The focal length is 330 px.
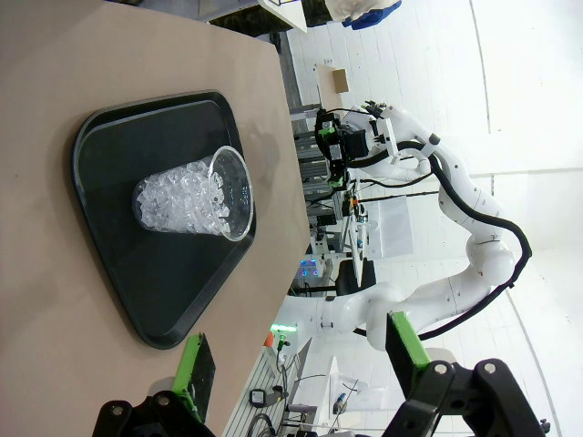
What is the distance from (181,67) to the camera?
395mm

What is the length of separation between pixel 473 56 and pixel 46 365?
4484 mm

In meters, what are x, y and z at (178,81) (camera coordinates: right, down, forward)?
(-0.162, -0.210, 0.389)

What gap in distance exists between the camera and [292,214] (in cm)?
86.1

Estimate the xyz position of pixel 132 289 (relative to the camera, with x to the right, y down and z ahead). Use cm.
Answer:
(-17.3, 5.5, 31.0)

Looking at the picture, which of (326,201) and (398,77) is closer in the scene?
(326,201)

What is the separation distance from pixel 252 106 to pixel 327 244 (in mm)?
2710

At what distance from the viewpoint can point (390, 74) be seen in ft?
12.141

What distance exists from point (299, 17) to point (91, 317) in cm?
119.6

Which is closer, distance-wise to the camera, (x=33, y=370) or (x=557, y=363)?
(x=33, y=370)

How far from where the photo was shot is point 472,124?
3.653 meters

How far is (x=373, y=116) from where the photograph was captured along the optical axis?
67.1 centimetres

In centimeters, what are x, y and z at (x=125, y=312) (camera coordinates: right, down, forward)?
(-17.8, 7.8, 29.9)

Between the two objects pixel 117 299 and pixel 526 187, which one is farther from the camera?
pixel 526 187

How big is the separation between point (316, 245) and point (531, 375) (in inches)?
100.55

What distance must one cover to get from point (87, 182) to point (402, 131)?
0.677 m

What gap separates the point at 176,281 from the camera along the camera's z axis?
38.4cm

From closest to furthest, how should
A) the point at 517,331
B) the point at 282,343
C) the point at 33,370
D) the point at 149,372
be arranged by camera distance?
1. the point at 33,370
2. the point at 149,372
3. the point at 282,343
4. the point at 517,331

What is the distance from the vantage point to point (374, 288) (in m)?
0.935

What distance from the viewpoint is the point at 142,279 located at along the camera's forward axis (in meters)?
0.327

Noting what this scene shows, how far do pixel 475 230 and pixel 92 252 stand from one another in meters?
0.791

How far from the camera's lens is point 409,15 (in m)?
3.219

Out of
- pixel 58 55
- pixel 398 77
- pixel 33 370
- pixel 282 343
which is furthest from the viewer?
pixel 398 77
